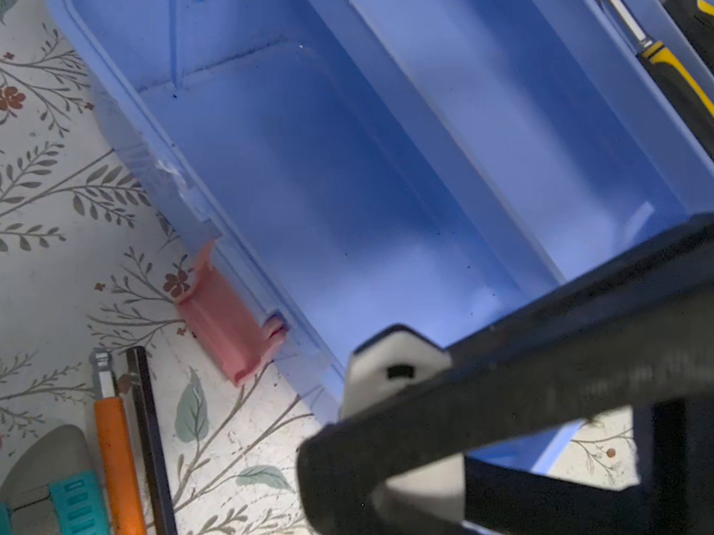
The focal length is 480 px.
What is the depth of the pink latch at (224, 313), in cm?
21.6
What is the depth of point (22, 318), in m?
0.207
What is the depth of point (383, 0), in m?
0.240
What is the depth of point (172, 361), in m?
0.226
